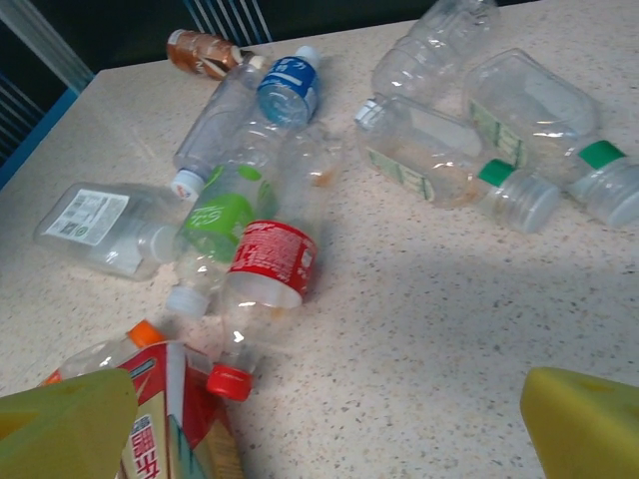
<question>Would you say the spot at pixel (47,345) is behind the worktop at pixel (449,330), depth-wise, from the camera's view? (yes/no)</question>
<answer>Yes</answer>
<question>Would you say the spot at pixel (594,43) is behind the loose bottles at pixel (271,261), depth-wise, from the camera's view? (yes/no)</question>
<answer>Yes</answer>
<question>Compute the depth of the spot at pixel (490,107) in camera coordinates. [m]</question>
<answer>0.312 meters</answer>
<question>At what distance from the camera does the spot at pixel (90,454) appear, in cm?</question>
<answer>7.7 centimeters</answer>
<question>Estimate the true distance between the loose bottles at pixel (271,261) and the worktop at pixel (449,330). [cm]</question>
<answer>13.6 centimeters</answer>
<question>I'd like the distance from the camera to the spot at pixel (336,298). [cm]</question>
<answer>31.7 centimeters</answer>
